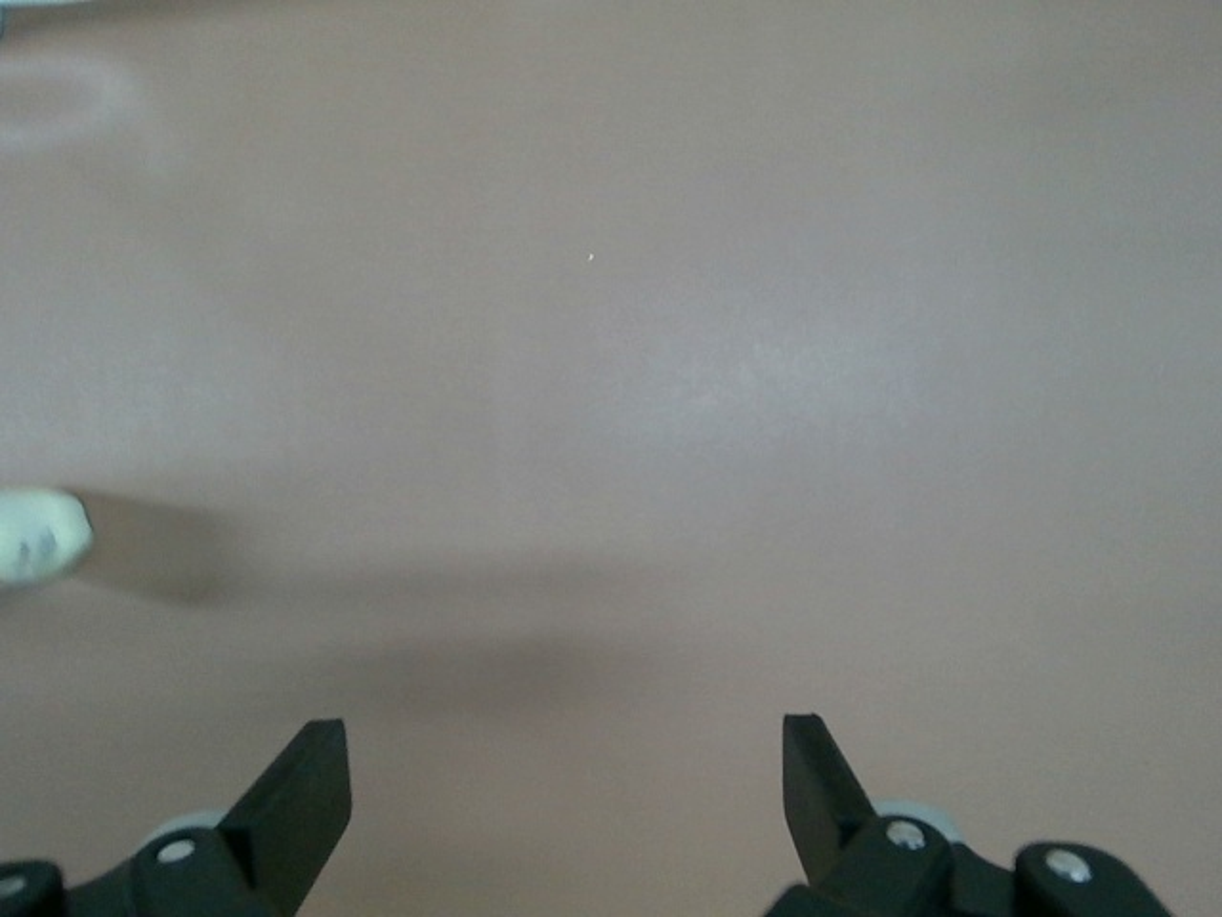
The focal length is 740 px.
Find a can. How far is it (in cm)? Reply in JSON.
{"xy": [41, 537], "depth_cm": 55.4}
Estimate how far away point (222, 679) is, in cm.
60.4
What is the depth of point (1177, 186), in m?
0.572
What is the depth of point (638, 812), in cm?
59.0
